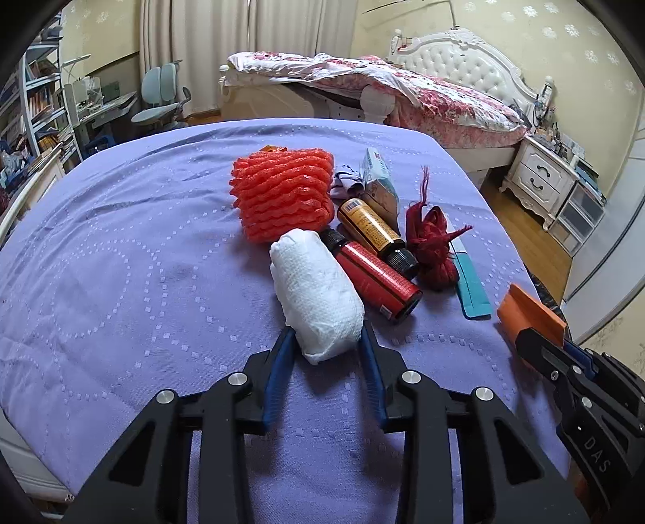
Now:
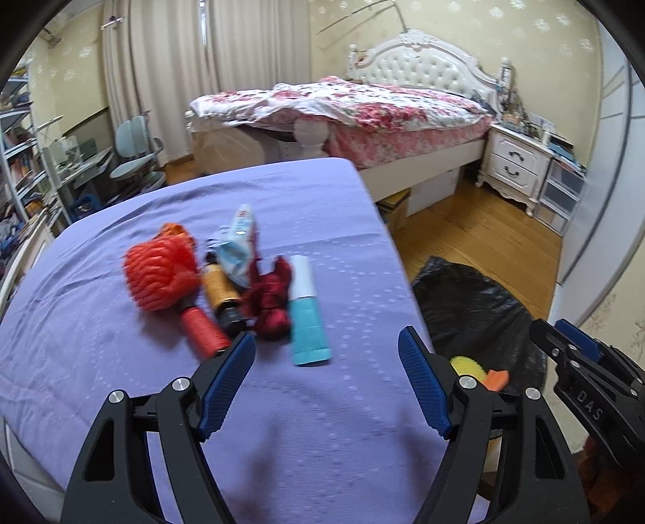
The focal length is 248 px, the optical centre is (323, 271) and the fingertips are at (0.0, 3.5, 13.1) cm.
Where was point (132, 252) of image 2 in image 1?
[255, 159]
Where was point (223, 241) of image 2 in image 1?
[366, 177]
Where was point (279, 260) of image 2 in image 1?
[437, 211]
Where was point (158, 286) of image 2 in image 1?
[315, 205]
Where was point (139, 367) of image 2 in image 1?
[247, 320]
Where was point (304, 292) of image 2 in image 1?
[459, 247]
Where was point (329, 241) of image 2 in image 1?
[455, 206]
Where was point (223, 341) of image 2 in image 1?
[411, 285]
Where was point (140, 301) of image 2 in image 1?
[263, 224]
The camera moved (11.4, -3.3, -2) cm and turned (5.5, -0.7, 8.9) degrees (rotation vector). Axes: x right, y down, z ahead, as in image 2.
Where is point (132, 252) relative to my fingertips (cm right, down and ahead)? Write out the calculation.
Same point in image 1: (255, 159)
Lens distortion: too large to triangulate
Depth ≈ 16.0 cm
Right of the camera ≈ -15.9 cm
Down from the camera ≈ -1.5 cm
From the fingertips = (right, down, depth) − fingertips = (-15.9, -1.5, 16.0) − (0.0, 3.5, 13.1) = (-15.9, -5.0, 2.9) cm
Between the fingers? no
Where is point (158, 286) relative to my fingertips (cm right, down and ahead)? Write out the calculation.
Same point in image 1: (315, 205)
Lens distortion: too large to triangulate
Depth ≈ 15.3 cm
Right of the camera ≈ -12.2 cm
Down from the camera ≈ 1.1 cm
From the fingertips = (right, down, depth) − fingertips = (-12.2, 1.1, 15.3) − (0.0, 3.5, 13.1) = (-12.2, -2.4, 2.2) cm
Between the fingers? no
